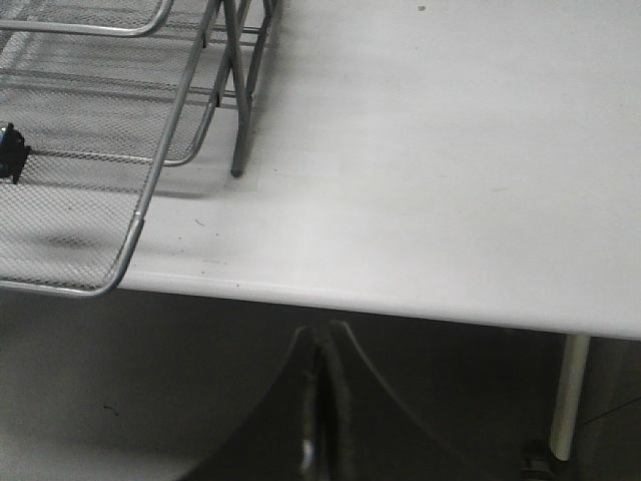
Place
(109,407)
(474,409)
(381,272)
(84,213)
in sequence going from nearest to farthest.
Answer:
1. (381,272)
2. (84,213)
3. (474,409)
4. (109,407)

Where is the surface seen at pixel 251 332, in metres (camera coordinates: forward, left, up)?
(1.098, 0.146, -0.230)

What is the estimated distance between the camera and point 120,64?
529 millimetres

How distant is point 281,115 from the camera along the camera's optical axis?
49.8cm

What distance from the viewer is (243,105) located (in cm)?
46.3

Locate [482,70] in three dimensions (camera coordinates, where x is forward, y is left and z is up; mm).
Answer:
(530, -176, 169)

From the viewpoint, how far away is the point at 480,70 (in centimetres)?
53.0

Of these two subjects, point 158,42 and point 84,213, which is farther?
point 158,42

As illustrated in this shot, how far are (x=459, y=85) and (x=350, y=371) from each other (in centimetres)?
48.6

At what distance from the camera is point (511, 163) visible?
0.46m

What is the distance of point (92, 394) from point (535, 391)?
0.90 meters

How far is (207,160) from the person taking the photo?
468mm

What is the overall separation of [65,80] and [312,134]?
0.27 meters

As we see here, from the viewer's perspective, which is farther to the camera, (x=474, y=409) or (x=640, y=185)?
(x=474, y=409)

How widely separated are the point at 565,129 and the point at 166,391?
905mm

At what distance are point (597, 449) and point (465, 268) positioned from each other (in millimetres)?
661

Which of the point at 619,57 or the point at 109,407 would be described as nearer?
the point at 619,57

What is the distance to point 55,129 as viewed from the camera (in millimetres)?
483

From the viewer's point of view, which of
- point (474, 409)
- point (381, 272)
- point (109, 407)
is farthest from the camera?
point (109, 407)

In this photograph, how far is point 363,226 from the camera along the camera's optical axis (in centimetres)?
42.9

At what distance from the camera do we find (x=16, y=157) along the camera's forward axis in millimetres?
341

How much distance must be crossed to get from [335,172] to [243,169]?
0.281ft

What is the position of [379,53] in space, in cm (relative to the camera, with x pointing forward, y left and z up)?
(54.6, -6.8, 19.3)
